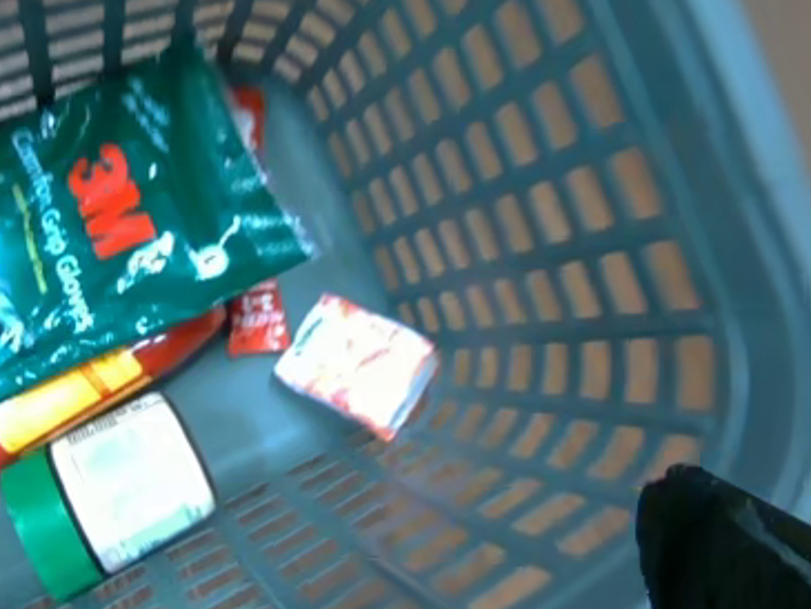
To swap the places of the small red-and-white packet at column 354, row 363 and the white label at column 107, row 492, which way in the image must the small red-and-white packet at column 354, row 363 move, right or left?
left
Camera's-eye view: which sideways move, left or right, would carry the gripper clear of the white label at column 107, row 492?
right
